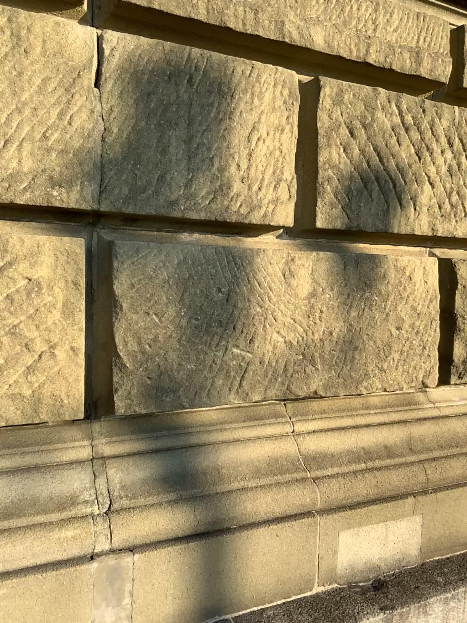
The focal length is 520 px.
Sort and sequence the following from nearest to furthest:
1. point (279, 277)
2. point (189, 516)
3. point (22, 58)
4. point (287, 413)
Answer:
point (22, 58) → point (189, 516) → point (279, 277) → point (287, 413)

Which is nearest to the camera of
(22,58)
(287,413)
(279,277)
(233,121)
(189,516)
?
(22,58)

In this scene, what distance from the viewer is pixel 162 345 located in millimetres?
1347

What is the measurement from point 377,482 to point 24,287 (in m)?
1.15

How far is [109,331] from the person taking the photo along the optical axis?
50.8 inches

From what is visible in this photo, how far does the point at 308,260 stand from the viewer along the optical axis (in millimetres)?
1548

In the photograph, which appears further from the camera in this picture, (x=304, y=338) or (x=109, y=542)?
(x=304, y=338)

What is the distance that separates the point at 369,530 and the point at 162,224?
1.09 m

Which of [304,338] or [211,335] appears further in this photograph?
[304,338]

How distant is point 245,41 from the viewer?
1466 millimetres

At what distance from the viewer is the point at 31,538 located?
1137 millimetres

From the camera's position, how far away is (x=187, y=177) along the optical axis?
1354 mm

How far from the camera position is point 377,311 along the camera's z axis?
1665mm

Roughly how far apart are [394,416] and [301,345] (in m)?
0.49

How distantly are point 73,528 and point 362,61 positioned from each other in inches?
60.0

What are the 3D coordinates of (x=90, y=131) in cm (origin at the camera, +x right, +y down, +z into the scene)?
(-34, -41, 124)

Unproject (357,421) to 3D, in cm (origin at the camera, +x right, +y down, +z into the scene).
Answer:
(41, 38, 170)

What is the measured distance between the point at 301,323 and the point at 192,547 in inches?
26.5

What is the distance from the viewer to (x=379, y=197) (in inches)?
64.0

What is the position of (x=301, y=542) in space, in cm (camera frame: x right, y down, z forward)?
(19, 67, 145)

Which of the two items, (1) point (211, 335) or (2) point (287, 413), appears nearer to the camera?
(1) point (211, 335)

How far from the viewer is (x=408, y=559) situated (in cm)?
163

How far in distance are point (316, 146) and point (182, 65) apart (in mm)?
449
